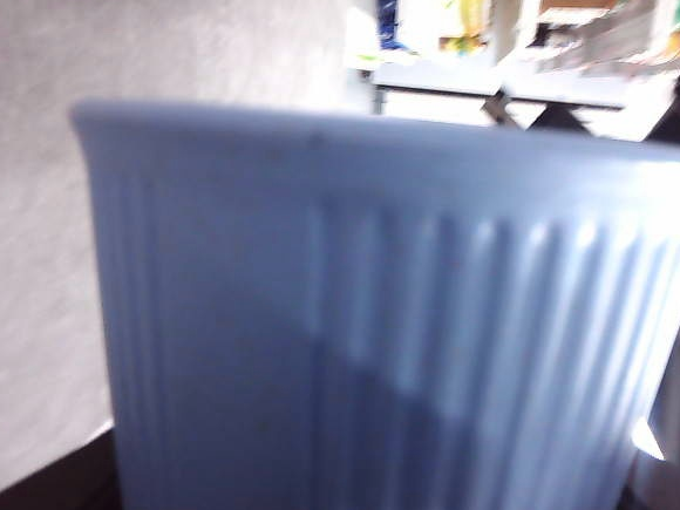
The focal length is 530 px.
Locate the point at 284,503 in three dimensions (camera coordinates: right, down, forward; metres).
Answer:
(-0.006, 0.029, 0.063)

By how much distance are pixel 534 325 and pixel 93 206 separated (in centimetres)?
5.2

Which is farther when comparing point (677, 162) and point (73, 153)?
point (73, 153)

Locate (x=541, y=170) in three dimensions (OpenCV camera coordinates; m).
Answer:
(0.019, -0.008, 0.050)

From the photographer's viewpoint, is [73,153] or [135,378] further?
[73,153]

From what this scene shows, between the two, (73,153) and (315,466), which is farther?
(73,153)

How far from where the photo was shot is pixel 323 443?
60 mm

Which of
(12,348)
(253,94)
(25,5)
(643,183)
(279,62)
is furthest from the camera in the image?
(279,62)

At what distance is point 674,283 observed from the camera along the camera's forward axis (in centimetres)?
6.0

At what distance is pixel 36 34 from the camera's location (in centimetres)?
23.4

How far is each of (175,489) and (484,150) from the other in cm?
5.4

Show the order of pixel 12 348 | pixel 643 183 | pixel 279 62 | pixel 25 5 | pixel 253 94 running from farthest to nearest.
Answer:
pixel 279 62, pixel 253 94, pixel 12 348, pixel 25 5, pixel 643 183

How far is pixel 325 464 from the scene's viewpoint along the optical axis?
0.060 m

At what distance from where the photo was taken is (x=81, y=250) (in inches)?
11.07

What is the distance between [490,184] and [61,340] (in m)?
0.279

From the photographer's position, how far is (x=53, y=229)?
260mm

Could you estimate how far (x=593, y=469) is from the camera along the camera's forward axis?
0.213 feet

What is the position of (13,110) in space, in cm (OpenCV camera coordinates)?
(-13.5, -6.0, 22.8)

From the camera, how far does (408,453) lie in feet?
0.194

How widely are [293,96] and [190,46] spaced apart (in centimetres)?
22.1

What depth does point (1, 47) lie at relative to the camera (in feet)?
0.714

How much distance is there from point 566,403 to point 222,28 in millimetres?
396

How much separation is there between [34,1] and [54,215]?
0.305 ft
